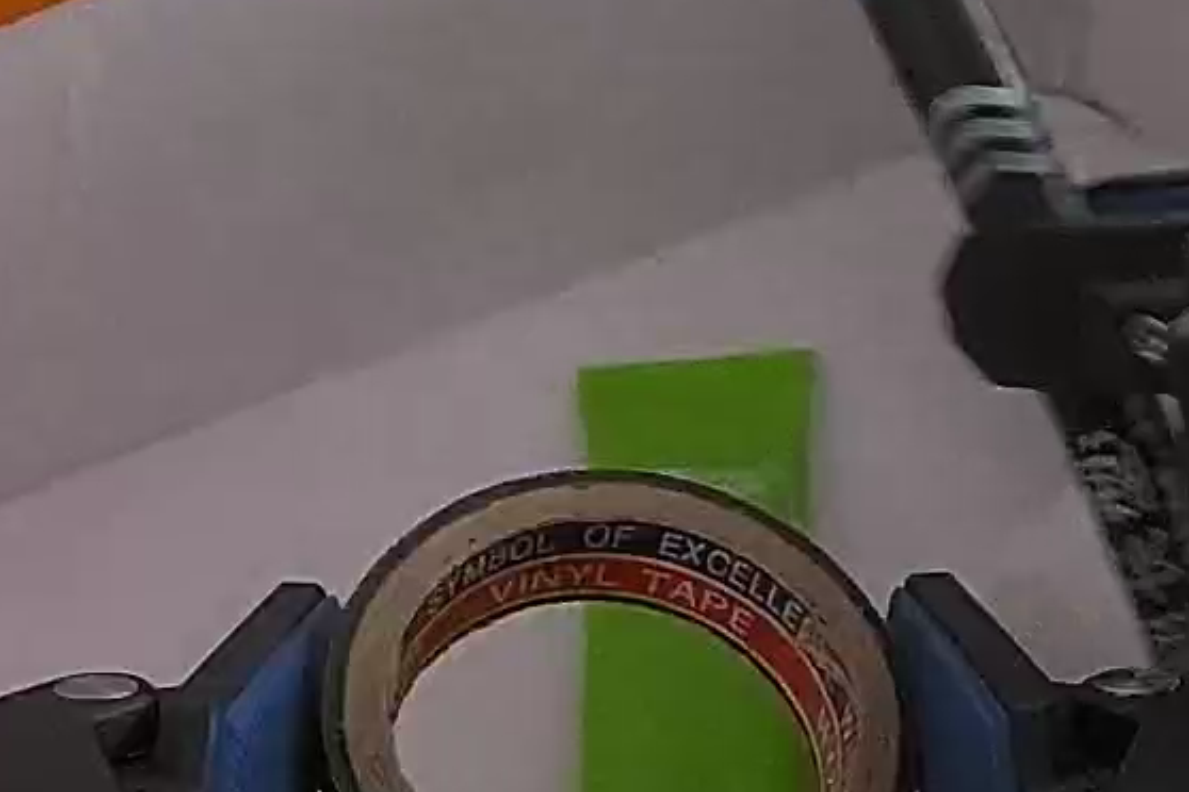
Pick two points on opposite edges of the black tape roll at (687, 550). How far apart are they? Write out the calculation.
Real size ≈ 4.6 cm
Edge pixels: (330, 786), (900, 722)
Size in pixels = √((900 - 330)² + (786 - 722)²) = 574 px
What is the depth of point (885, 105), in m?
0.284
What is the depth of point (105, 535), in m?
0.245
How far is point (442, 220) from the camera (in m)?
0.252
